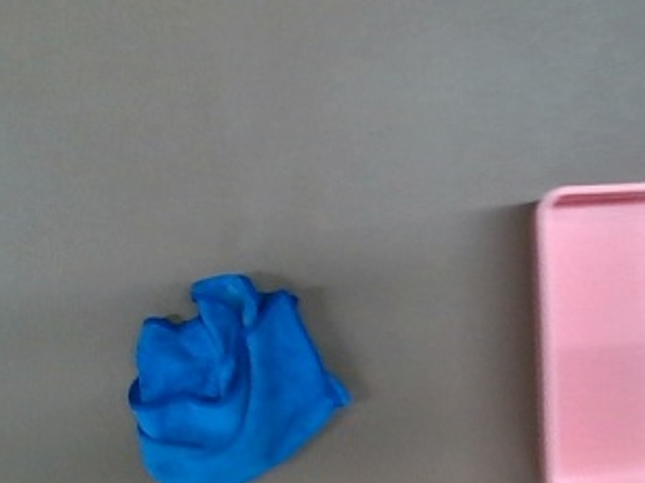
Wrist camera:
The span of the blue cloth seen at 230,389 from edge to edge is 13.4 centimetres.
